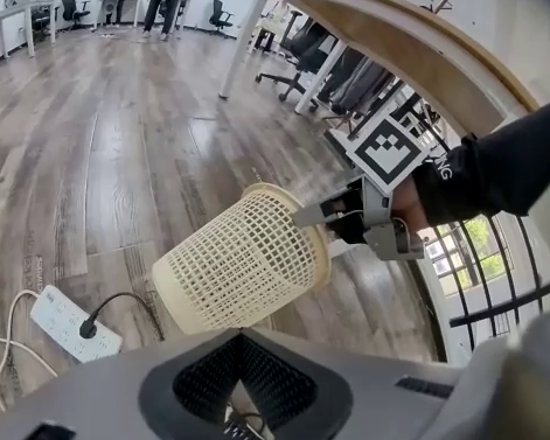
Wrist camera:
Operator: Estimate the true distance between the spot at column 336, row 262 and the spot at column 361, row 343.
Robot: 0.328 meters
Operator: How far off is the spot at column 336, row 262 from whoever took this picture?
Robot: 0.682 meters
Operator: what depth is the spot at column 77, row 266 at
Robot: 0.242 meters
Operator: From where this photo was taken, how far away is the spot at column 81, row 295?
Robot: 0.220 meters
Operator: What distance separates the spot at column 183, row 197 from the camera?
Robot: 0.490 meters
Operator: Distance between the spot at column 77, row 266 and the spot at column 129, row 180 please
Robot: 0.295 meters
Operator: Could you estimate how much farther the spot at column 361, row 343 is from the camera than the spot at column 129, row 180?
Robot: 0.126 meters
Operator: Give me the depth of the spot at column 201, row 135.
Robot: 0.687 meters
